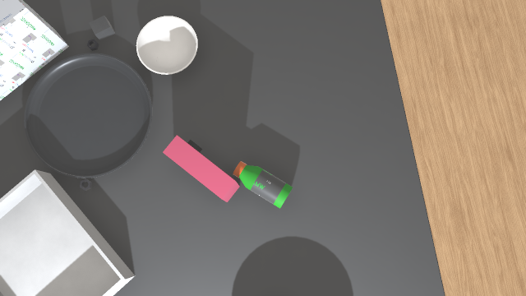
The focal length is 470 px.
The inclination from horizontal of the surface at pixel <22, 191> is 90 degrees.
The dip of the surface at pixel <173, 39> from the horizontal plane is 1 degree.
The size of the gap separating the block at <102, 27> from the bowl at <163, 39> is 6.1 cm.
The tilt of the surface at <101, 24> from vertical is 90 degrees.
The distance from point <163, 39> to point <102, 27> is 12.1 cm.
